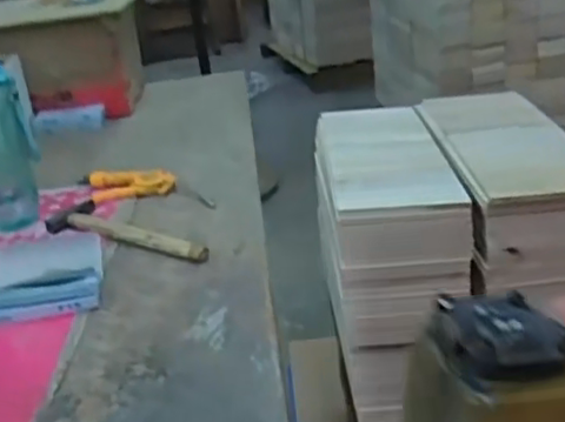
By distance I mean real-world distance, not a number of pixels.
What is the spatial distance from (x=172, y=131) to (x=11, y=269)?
1.693 ft

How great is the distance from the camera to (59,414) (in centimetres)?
62.5

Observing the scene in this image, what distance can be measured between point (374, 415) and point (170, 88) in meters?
0.981

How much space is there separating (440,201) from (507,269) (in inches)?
3.14

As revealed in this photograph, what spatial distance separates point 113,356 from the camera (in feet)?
2.257

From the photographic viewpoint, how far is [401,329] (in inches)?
24.03

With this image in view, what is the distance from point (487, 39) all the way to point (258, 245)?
1571 millimetres

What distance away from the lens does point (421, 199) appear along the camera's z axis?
22.83 inches

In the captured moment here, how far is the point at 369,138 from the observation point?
2.399 feet

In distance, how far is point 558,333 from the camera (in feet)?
1.058

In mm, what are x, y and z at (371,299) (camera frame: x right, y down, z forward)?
(70, 70, 598)

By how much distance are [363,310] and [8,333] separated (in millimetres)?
372

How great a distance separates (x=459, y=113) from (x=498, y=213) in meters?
0.201

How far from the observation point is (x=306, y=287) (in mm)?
2062

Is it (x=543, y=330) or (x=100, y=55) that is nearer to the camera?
(x=543, y=330)

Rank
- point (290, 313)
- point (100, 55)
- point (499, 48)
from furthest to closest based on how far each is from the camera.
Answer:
point (499, 48), point (290, 313), point (100, 55)

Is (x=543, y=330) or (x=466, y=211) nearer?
(x=543, y=330)

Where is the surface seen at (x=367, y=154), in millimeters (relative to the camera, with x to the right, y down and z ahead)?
(78, -52, 690)

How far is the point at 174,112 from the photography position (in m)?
1.353

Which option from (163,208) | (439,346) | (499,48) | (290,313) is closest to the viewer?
(439,346)

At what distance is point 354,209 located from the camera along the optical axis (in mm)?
574

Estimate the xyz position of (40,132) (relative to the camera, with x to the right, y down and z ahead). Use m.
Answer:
(-0.425, -0.139, 1.291)

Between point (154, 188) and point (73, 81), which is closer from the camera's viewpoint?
point (154, 188)
